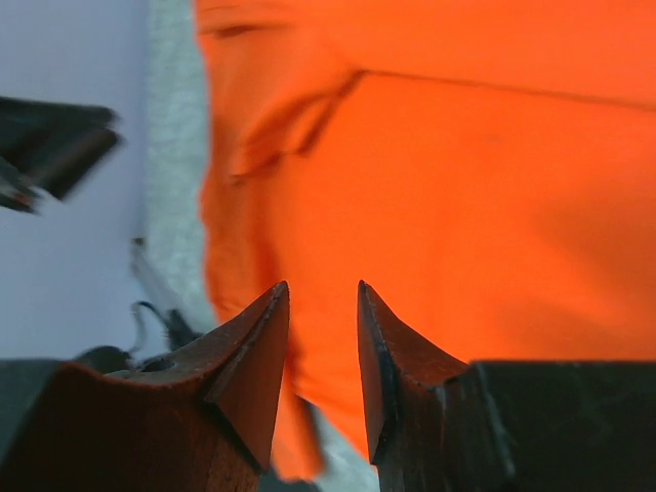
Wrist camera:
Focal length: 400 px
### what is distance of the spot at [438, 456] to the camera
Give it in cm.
The depth is 4.8 cm.

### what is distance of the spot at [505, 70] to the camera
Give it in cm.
The depth is 18.1 cm.

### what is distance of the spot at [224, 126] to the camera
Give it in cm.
The depth is 37.2 cm.

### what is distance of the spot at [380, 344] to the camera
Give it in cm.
The depth is 8.9 cm.

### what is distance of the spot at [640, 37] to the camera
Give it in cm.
The depth is 14.6 cm.

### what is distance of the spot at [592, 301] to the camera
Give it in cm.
The depth is 16.8 cm.

